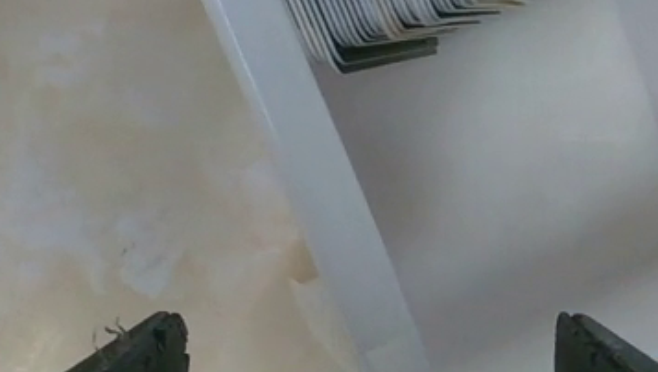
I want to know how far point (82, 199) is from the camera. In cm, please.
19.1 cm
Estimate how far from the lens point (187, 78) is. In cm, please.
19.6 cm
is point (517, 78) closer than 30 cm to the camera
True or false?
true
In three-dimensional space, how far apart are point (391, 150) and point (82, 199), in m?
0.076 m
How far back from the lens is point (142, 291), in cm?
19.3 cm
